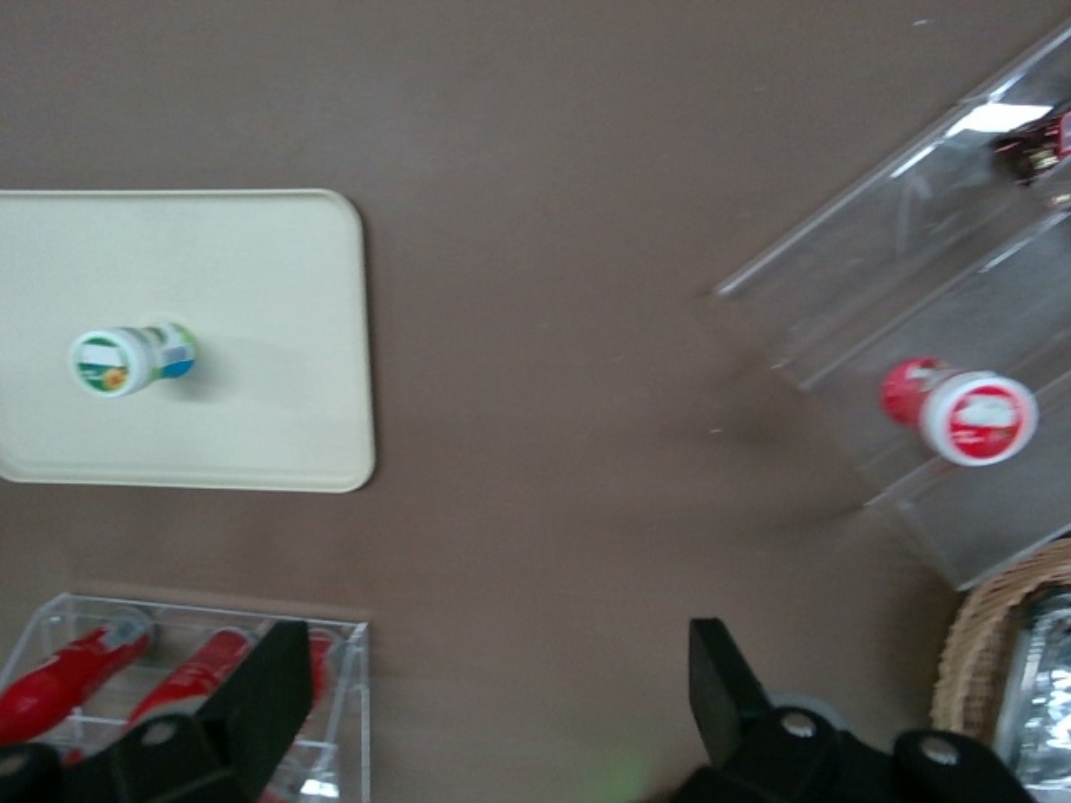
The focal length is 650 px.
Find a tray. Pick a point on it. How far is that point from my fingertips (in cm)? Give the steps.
Where the fingertips would meet: at (502, 624), depth ≈ 15.5 cm
Tray: at (302, 301), depth ≈ 56.2 cm
Ahead = object depth - fingertip depth = 56.2 - 15.5 = 40.7 cm
Right of the fingertips ≈ -20.1 cm
Down from the fingertips ≈ -14.1 cm
Total distance = √(ahead² + right² + down²) = √(40.7² + (-20.1)² + (-14.1)²) = 47.5 cm
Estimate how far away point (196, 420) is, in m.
0.594
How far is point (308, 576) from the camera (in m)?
0.623
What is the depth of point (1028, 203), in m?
0.499
